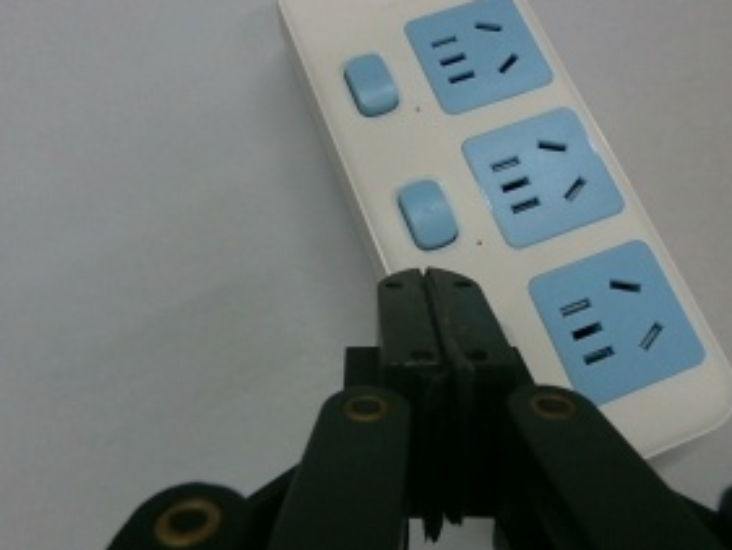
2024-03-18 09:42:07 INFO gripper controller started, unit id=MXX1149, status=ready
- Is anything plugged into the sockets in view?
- No, the sockets in view are all empty.
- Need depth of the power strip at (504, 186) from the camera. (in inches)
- The depth is 5.8 inches.
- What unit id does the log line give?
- MXX1149
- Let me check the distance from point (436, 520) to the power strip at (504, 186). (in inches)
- It comes to 3.7 inches.
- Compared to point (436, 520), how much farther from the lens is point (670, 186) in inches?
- Looks like 4.0 inches.
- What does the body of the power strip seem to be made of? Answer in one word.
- Plastic
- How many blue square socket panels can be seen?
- Three socket panels
